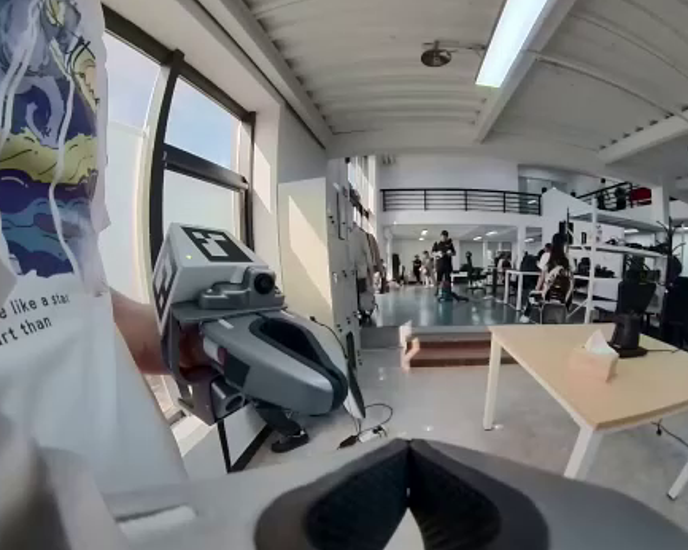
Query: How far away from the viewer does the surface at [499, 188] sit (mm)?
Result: 4964 mm
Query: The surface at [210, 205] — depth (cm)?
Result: 179.1 cm
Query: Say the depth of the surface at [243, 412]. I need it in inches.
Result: 55.1 in
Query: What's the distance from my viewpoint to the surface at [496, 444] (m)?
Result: 1.073 m
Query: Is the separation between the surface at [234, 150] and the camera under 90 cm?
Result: no
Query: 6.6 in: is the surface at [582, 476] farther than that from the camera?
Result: yes
